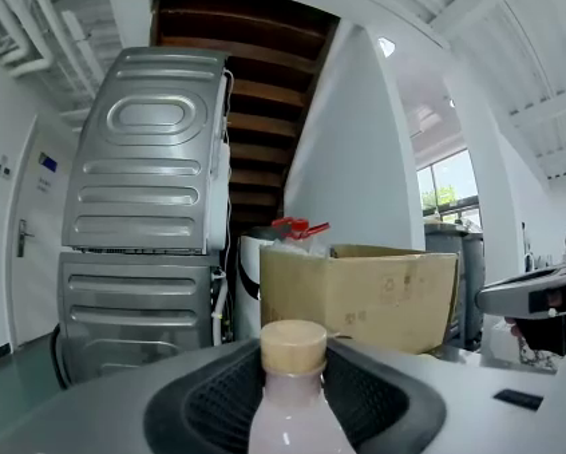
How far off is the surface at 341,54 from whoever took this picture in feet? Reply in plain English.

It's 4.2 feet away.

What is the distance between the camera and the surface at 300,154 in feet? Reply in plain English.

The surface at 300,154 sits about 6.3 feet away.

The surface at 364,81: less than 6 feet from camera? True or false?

true

